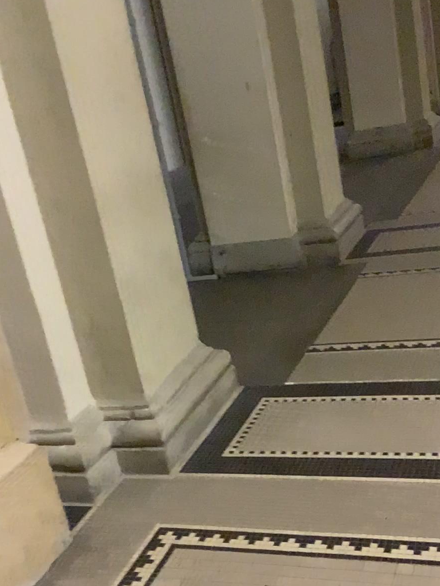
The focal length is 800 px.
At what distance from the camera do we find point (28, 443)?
2.75m

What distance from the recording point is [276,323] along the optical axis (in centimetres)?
422

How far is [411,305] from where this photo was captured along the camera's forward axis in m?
4.05

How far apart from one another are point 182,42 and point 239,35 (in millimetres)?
368

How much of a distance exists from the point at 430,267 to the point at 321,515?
2.55 meters

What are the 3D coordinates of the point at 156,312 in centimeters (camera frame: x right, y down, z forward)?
(-24, 8, 304)

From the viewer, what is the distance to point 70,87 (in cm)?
259

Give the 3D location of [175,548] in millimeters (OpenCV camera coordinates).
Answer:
(-135, 771, 2368)

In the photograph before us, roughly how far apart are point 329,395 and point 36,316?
1216mm

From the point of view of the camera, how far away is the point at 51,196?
2706 mm

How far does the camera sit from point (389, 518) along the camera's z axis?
230cm

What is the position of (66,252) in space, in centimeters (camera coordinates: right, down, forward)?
(-53, -14, 277)

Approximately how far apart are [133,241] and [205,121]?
2.33 metres

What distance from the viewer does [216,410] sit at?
318 centimetres

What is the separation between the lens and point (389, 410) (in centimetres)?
296

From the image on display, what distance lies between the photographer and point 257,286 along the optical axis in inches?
196
